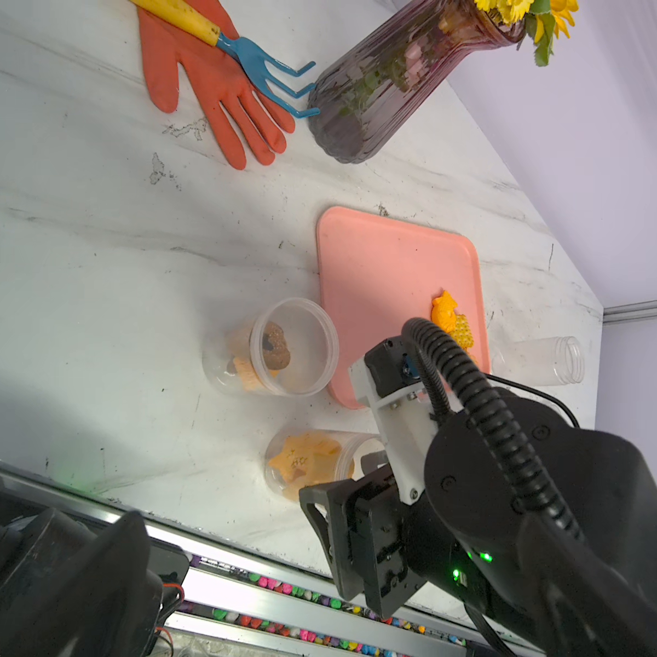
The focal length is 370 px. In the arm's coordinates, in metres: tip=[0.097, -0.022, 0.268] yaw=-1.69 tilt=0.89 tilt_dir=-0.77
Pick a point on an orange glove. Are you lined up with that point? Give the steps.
Orange glove: at (218, 78)
Spot straight below the gripper: (147, 445)
Error right in the image ~ 0.028 m
Error up in the image ~ 0.318 m
Image right, in the arm's axes = (cos(yaw), sin(yaw)) = (cos(-1.69), sin(-1.69)) = (-0.119, -0.993)
Image up, in the arm's axes = (-sin(yaw), cos(yaw)) = (0.993, -0.119)
Move = error right * image right + error up * image up = 0.028 * (-0.119, -0.993) + 0.318 * (0.993, -0.119) = (0.312, -0.066) m
Goal = tip + move = (0.097, -0.022) + (0.312, -0.066) = (0.409, -0.088) m
Length of the move = sqrt(0.312**2 + (-0.066)**2) = 0.319 m
Lined up (within 0.02 m)? 0.319 >= 0.02, so no
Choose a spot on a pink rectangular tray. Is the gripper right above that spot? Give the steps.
Pink rectangular tray: at (389, 263)
Spot straight below the gripper: (147, 445)
Error right in the image ~ 0.267 m
Error up in the image ~ 0.199 m
Image right, in the arm's axes = (cos(yaw), sin(yaw)) = (cos(-1.69), sin(-1.69)) = (-0.119, -0.993)
Image up, in the arm's axes = (-sin(yaw), cos(yaw)) = (0.993, -0.119)
Move = error right * image right + error up * image up = 0.267 * (-0.119, -0.993) + 0.199 * (0.993, -0.119) = (0.166, -0.289) m
Goal = tip + move = (0.097, -0.022) + (0.166, -0.289) = (0.263, -0.311) m
Length of the move = sqrt(0.166**2 + (-0.289)**2) = 0.333 m
Lined up (within 0.02 m)? 0.333 >= 0.02, so no
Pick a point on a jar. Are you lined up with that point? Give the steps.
Jar: at (378, 83)
Spot straight below the gripper: (147, 445)
Error right in the image ~ 0.158 m
Error up in the image ~ 0.320 m
Image right, in the arm's axes = (cos(yaw), sin(yaw)) = (cos(-1.69), sin(-1.69)) = (-0.119, -0.993)
Image up, in the arm's axes = (-sin(yaw), cos(yaw)) = (0.993, -0.119)
Move = error right * image right + error up * image up = 0.158 * (-0.119, -0.993) + 0.320 * (0.993, -0.119) = (0.299, -0.195) m
Goal = tip + move = (0.097, -0.022) + (0.299, -0.195) = (0.396, -0.217) m
Length of the move = sqrt(0.299**2 + (-0.195)**2) = 0.357 m
Lined up (within 0.02 m)? 0.357 >= 0.02, so no
